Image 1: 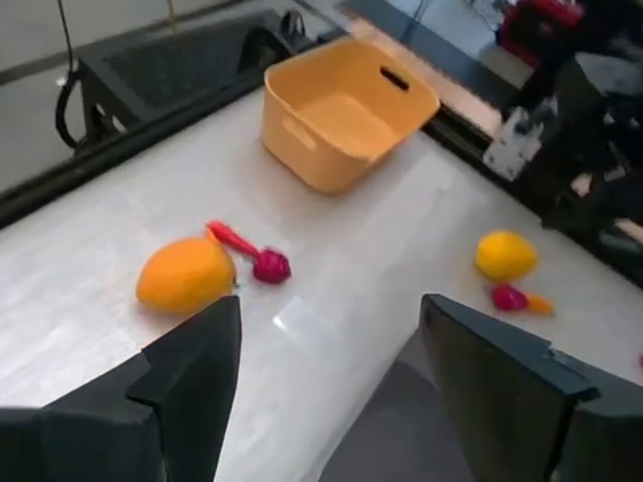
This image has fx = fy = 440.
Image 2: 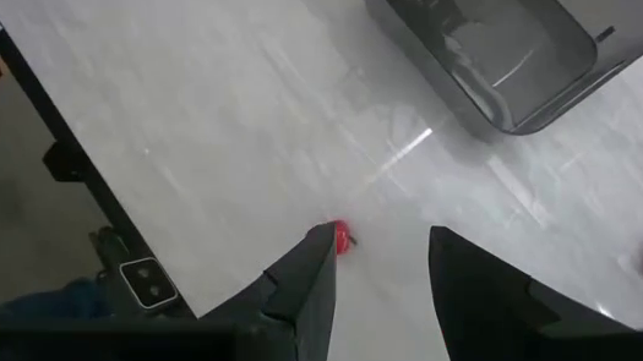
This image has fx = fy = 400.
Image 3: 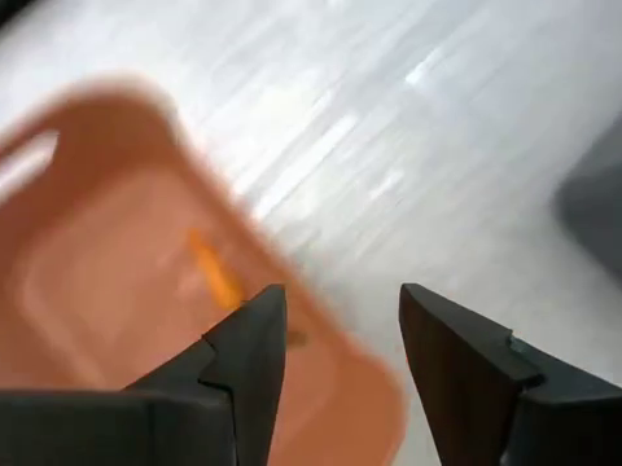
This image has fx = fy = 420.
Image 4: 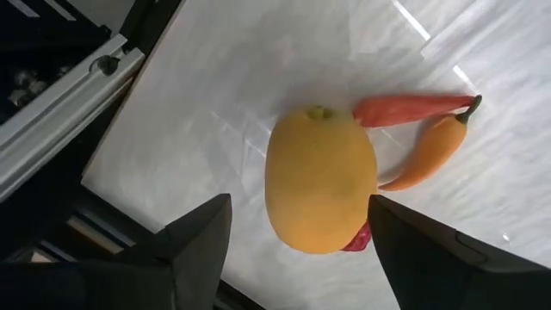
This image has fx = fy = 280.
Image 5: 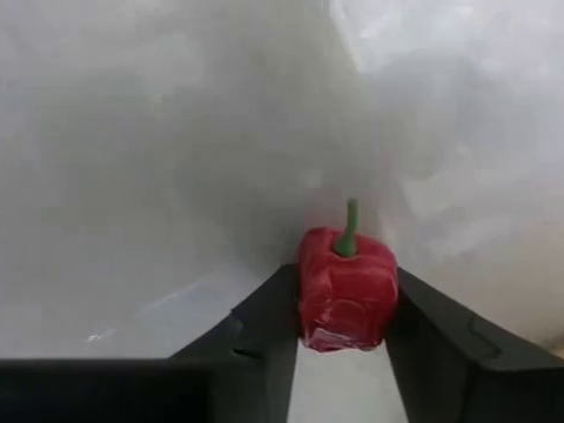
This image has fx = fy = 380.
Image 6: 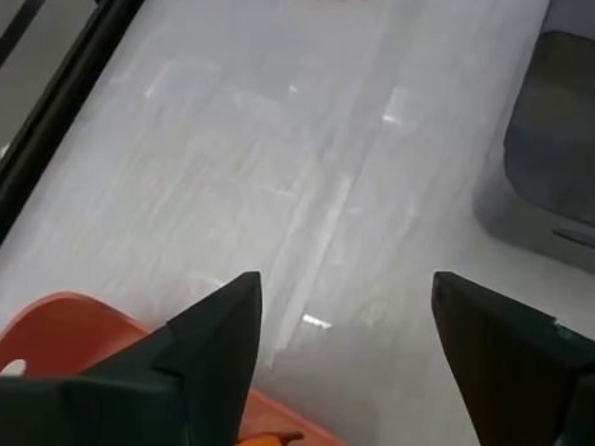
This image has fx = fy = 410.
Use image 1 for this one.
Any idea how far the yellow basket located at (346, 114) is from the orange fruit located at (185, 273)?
approximately 35.4 cm
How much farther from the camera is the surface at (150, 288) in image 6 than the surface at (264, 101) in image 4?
13.8 cm
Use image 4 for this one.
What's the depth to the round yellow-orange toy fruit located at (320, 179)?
approximately 11.6 cm
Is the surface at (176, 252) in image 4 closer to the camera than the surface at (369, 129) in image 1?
yes
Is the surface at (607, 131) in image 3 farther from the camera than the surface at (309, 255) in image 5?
yes
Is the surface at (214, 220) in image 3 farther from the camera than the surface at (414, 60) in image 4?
yes
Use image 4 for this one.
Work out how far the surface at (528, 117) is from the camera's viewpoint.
approximately 14.2 cm
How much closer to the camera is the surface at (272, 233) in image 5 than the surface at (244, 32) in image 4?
3.4 cm
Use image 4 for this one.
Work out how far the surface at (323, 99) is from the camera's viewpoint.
approximately 14.9 cm
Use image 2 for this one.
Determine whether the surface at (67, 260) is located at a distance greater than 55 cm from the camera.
yes
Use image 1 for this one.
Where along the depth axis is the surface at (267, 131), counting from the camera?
approximately 47.8 cm
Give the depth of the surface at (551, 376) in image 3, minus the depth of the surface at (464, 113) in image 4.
-7.7 cm
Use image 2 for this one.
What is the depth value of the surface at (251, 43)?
approximately 36.0 cm
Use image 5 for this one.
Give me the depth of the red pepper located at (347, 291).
approximately 8.5 cm
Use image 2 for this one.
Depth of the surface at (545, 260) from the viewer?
approximately 29.7 cm
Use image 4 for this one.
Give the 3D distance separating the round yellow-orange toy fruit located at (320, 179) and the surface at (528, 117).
approximately 11.7 cm
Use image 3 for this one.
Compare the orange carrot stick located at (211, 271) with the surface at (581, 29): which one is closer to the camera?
the orange carrot stick located at (211, 271)
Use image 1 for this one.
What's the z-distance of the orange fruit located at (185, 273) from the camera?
approximately 32.3 cm
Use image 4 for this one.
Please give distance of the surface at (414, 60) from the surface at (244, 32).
approximately 8.5 cm
